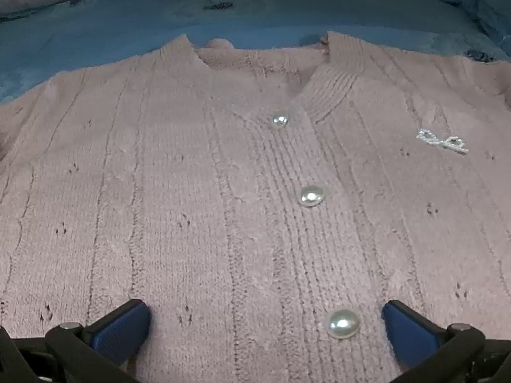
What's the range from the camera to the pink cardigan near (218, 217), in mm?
174 millimeters.
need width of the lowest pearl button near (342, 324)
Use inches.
0.5 inches.
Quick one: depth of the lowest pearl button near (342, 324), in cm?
13.3 centimeters.
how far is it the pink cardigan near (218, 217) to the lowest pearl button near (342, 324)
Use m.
0.079 meters.
